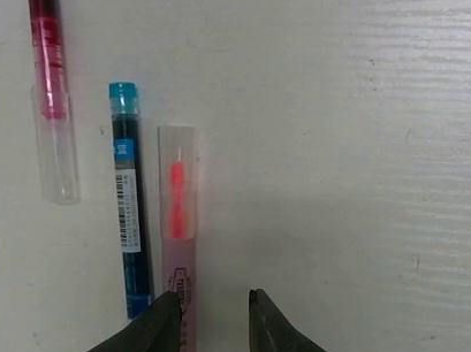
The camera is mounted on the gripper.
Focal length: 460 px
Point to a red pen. 45,66
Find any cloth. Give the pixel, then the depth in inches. I can't spot any cloth.
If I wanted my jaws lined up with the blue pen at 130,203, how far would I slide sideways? Should be 1.2 inches left.
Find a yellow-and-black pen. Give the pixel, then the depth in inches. I don't see the yellow-and-black pen anywhere in the frame.
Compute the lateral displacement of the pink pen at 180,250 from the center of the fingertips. Just about 0.5 inches left.
